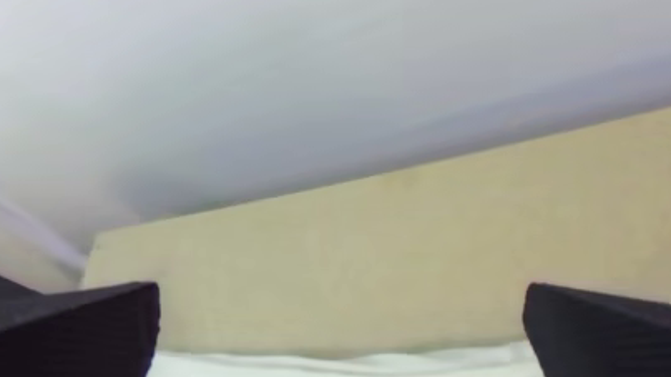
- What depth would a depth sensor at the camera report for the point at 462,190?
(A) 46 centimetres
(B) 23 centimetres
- (A)
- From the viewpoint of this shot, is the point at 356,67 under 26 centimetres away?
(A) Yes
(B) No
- (B)
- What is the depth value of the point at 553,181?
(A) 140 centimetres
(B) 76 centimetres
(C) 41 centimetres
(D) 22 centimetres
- (C)
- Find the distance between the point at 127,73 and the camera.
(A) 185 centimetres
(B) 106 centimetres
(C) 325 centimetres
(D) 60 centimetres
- (D)
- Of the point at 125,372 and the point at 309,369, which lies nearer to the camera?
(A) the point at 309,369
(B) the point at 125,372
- (B)
